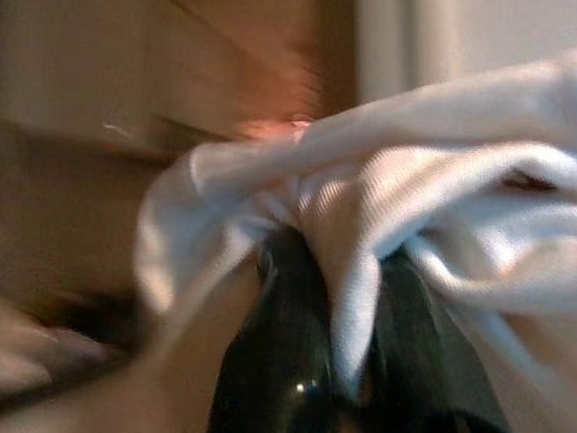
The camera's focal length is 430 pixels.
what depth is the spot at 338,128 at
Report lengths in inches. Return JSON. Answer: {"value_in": 3.7}
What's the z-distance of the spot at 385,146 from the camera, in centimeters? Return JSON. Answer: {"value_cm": 8.6}
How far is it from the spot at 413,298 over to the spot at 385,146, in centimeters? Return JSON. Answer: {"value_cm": 3.5}
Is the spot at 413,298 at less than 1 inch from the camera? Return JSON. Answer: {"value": false}
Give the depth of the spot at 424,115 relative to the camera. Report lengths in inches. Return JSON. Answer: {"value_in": 3.2}
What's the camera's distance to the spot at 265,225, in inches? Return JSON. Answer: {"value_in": 4.1}
